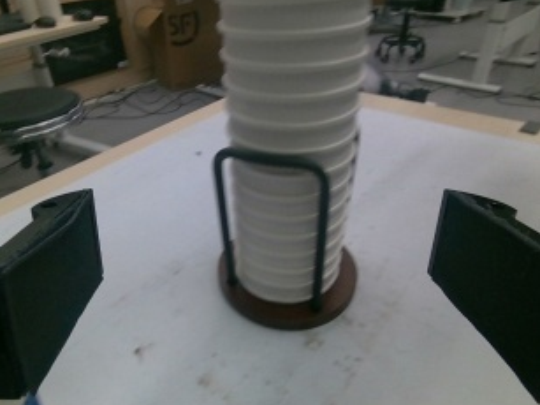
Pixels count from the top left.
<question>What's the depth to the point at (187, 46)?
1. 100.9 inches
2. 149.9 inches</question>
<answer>1</answer>
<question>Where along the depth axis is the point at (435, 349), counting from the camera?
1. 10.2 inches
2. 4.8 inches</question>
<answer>1</answer>
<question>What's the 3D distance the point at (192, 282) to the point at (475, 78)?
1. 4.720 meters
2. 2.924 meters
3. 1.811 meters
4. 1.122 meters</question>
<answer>2</answer>
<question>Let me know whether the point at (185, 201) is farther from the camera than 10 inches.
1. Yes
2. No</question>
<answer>1</answer>
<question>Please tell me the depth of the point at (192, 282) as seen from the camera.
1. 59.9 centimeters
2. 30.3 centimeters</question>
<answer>2</answer>
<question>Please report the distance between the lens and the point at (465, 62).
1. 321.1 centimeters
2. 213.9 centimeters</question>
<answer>1</answer>
